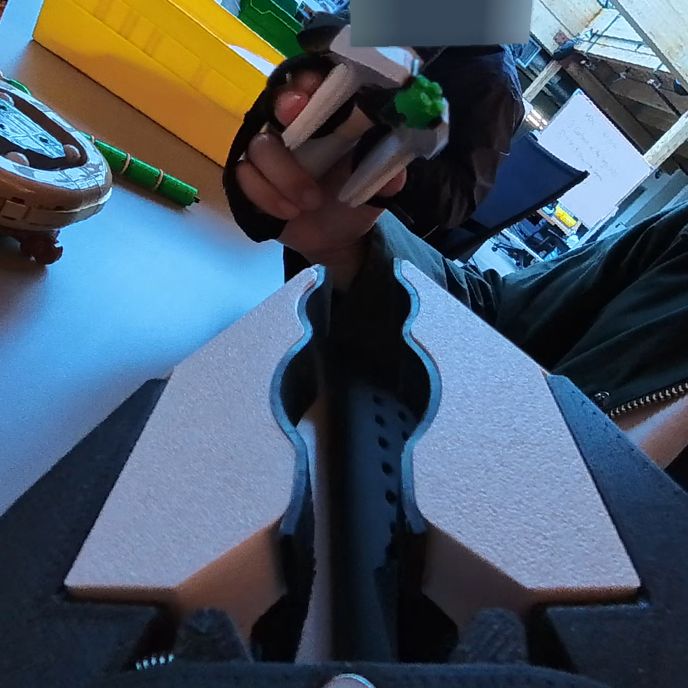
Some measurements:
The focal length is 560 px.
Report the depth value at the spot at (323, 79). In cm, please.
Maybe 25.5 cm.
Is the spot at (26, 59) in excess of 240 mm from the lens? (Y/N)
Y
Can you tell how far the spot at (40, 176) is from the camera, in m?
The camera is 0.256 m from the spot at (40, 176).
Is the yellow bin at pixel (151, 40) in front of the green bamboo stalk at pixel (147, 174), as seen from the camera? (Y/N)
N
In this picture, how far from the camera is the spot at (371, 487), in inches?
Somewhere near 12.2 in.
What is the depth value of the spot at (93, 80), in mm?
525 mm from the camera.
